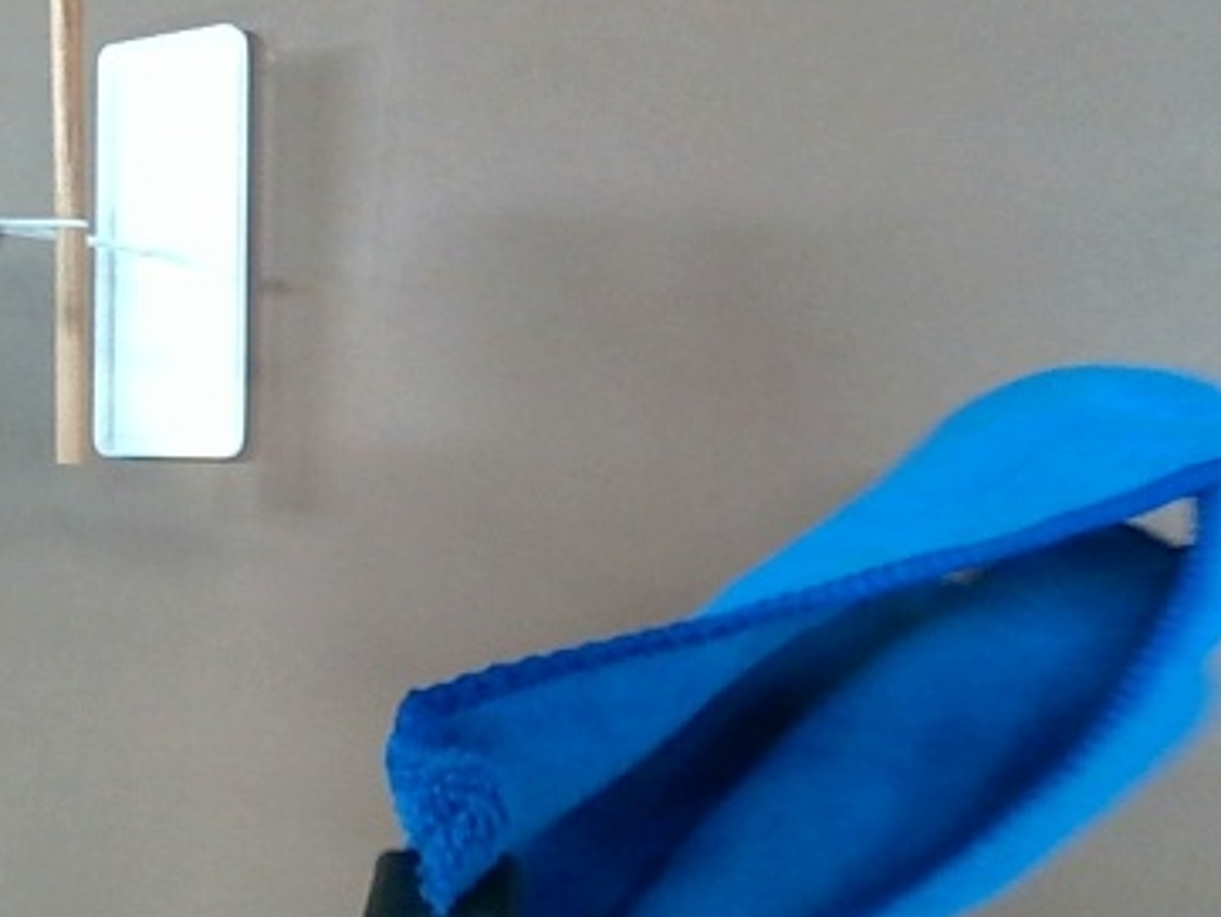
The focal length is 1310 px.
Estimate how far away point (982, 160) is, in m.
0.552
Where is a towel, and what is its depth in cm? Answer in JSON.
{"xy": [752, 790], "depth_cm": 18.9}
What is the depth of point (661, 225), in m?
0.620
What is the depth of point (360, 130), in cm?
69.9
